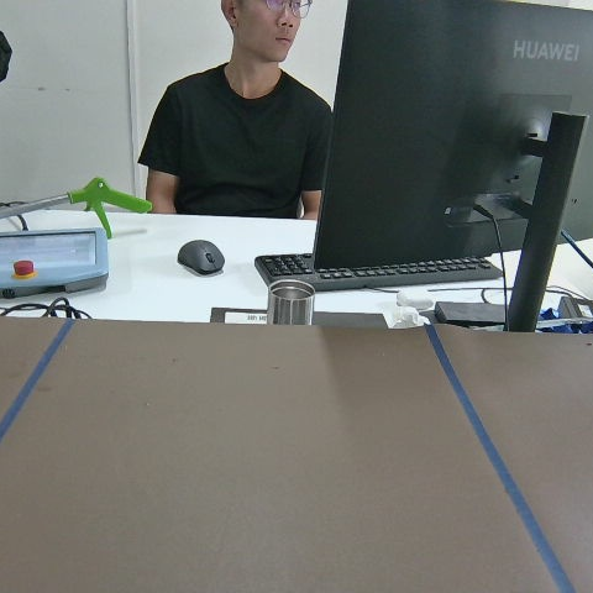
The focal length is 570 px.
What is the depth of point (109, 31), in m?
2.243
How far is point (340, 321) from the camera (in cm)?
73.0
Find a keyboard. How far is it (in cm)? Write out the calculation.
Position in the image: (273, 268)
Endpoints: (258, 271), (500, 276)
Apparent size = sqrt((500 - 258)^2 + (276 - 271)^2) = 242 px
Physical size ≈ 44.3 cm
Distance from the camera = focal length * physical size / apparent size = 570 * 44.3 / 242 = 104.3 cm
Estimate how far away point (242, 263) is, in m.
1.056
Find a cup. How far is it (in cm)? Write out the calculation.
Position in the image: (290, 297)
Endpoints: (268, 302), (313, 302)
Apparent size = 313 - 268 = 45 px
Physical size ≈ 5.3 cm
Distance from the camera = focal length * physical size / apparent size = 570 * 5.3 / 45 = 67.1 cm
